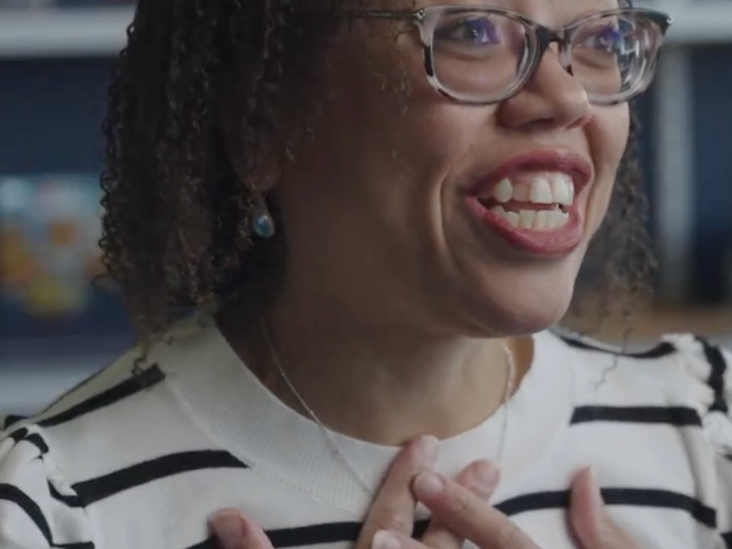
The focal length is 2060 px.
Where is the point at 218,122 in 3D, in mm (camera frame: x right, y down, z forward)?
(-74, -76, 1044)

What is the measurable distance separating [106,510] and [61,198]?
74.3 inches

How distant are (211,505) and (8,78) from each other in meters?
1.96

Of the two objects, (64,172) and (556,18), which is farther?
(64,172)

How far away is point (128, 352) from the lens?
1.12 metres

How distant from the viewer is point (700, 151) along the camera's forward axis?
301 centimetres

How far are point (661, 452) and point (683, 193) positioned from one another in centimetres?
191

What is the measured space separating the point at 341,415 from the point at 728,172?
2.05 metres

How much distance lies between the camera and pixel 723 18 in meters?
2.62

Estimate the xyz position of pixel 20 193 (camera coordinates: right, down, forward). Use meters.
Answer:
(-0.46, -0.11, 2.85)

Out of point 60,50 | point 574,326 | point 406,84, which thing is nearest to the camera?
point 406,84

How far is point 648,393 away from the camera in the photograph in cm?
114

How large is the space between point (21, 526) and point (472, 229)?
0.25m

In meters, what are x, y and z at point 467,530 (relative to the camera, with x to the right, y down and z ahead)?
(0.05, 0.13, 1.03)

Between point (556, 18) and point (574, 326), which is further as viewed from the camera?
point (574, 326)

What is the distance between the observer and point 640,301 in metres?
1.27

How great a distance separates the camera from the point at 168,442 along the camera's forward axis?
1.02 metres

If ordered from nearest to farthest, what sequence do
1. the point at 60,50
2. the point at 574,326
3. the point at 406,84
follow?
the point at 406,84
the point at 574,326
the point at 60,50

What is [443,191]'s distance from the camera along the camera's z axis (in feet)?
3.24

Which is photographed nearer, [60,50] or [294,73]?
[294,73]

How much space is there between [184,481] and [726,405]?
0.32m

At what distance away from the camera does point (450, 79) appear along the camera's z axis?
98cm

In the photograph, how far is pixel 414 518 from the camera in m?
1.04
